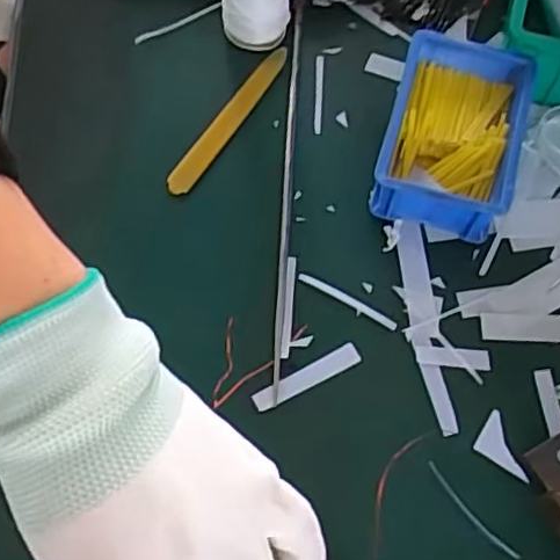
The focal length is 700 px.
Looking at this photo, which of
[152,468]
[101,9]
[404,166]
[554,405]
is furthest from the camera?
[101,9]

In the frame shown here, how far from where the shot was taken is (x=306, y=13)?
2.054 feet

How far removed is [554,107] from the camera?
22.97 inches

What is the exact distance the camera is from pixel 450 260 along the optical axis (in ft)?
1.740

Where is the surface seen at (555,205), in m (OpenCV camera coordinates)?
(0.217, -0.058, 0.550)

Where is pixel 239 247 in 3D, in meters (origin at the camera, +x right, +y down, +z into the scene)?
(-0.031, -0.025, 0.535)

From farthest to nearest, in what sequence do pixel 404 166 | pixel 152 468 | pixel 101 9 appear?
pixel 101 9 → pixel 404 166 → pixel 152 468

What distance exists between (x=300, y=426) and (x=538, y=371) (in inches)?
6.82

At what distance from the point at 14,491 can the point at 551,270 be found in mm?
421

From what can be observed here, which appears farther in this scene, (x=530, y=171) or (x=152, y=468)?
(x=530, y=171)

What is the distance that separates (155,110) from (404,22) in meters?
0.235

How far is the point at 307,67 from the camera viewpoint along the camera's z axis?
1.991 feet

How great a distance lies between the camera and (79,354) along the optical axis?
0.245 m

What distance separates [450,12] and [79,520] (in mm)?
552

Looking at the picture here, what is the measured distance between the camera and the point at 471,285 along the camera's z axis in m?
0.521

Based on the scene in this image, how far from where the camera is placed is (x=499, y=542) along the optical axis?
449 millimetres

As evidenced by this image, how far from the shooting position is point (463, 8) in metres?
0.627

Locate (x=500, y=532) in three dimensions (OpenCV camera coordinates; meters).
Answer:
(0.143, 0.164, 0.451)

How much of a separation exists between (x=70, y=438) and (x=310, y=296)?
0.302m

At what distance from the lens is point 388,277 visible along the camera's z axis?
525 mm

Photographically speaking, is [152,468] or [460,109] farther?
[460,109]

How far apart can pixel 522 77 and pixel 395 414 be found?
0.283 meters

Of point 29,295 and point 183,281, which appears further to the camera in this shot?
point 183,281
